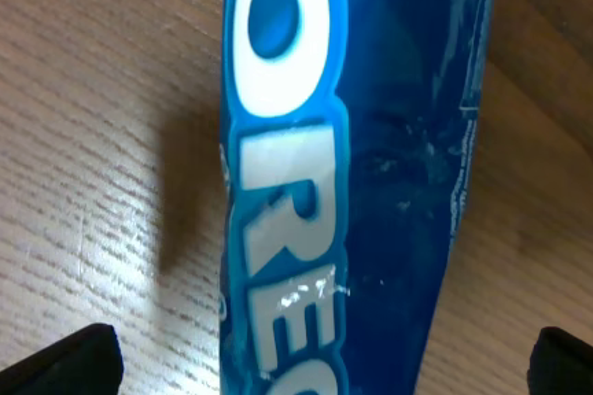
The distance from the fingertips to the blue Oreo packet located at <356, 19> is 0.07 meters.
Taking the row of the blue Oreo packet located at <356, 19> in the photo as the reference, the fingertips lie below it.
